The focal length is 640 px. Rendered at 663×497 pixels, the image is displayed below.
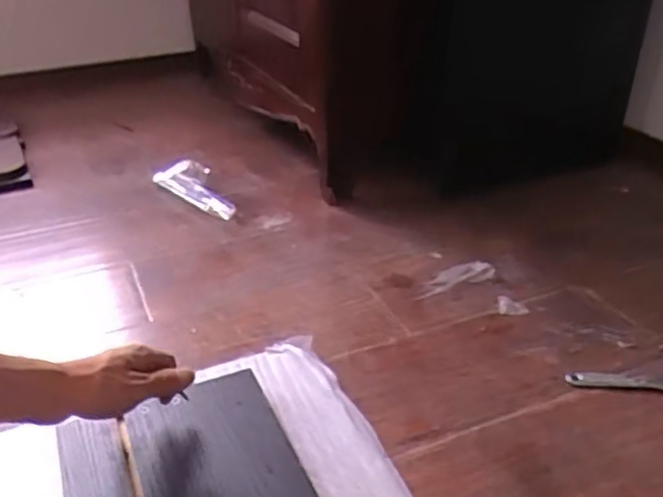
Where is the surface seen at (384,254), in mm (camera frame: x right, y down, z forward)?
(78, 9, 951)

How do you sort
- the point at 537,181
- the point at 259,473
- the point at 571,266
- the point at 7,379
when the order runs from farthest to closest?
1. the point at 537,181
2. the point at 571,266
3. the point at 259,473
4. the point at 7,379

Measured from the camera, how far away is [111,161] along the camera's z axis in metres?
1.232

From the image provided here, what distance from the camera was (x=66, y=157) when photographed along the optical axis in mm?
1239

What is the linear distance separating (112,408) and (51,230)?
63.9 cm

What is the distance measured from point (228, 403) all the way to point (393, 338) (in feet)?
0.773

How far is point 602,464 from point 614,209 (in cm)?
53.9

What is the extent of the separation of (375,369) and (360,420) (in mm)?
87

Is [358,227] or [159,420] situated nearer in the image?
[159,420]

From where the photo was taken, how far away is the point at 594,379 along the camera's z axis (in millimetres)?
708

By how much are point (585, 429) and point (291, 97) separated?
721 millimetres

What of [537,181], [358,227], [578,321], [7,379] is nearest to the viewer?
[7,379]

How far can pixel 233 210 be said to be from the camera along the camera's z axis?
1044 mm

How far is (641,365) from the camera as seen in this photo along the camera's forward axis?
725mm

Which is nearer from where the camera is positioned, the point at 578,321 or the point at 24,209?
the point at 578,321

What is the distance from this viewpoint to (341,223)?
103.4 centimetres

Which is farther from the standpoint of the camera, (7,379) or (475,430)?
(475,430)

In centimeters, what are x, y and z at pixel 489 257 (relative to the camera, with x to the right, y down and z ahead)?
(22.1, 1.3, 90.4)

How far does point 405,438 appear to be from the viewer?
25.41 inches

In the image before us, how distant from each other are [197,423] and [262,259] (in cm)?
36.4

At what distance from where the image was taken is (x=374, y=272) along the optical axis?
911 millimetres

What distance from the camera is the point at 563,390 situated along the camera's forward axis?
2.295 ft

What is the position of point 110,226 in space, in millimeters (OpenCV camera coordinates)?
(-365, -35, 1050)
